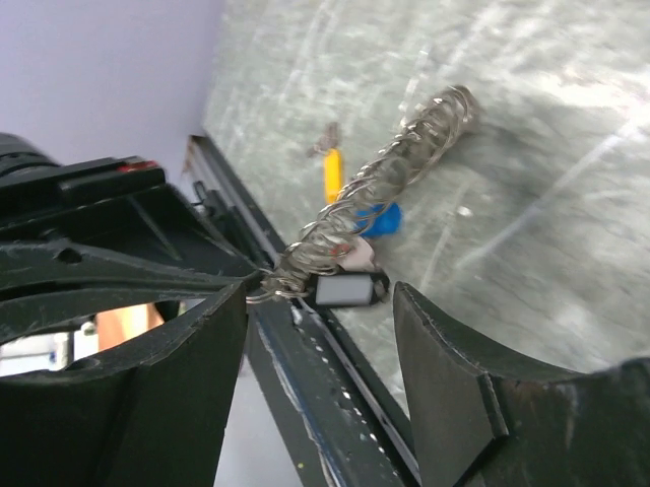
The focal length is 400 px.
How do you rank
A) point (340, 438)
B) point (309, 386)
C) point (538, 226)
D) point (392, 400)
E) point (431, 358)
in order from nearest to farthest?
point (431, 358)
point (538, 226)
point (392, 400)
point (340, 438)
point (309, 386)

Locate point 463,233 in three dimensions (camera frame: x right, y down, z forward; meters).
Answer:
(0.075, -0.004, 0.227)

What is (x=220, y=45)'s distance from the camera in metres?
0.630

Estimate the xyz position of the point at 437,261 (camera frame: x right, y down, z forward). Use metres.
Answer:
(0.064, 0.012, 0.243)

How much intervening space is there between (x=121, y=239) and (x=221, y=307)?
11.0 cm

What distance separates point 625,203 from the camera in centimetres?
16.1

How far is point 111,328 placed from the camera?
2.960 feet

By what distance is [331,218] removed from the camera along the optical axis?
0.180 metres

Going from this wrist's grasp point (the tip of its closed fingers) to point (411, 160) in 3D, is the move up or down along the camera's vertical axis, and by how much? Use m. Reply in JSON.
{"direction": "up", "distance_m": 0.057}

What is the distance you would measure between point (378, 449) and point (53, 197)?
9.96 inches

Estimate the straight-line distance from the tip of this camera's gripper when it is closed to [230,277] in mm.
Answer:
52

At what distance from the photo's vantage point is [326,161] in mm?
346

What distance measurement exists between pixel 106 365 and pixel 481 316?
189mm

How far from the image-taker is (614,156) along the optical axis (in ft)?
0.540

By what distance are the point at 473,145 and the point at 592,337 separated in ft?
0.375

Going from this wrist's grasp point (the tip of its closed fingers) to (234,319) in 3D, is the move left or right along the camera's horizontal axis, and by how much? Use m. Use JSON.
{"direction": "left", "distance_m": 0.026}

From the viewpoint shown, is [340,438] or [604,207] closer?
[604,207]

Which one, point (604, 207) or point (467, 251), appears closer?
point (604, 207)

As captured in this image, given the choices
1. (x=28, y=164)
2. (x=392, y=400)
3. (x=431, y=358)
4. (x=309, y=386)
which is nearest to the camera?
(x=431, y=358)

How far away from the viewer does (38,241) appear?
0.166 metres

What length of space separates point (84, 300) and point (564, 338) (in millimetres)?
219

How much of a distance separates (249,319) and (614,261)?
1.261 ft

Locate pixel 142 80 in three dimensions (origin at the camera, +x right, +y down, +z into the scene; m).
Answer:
(-0.316, -0.268, 0.658)

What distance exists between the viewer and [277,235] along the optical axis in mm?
434

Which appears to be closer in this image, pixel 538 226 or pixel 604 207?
pixel 604 207

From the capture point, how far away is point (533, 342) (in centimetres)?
19.0

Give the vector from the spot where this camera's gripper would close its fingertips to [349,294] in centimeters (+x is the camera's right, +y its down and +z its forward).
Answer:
(1.4, 0.8, 4.9)
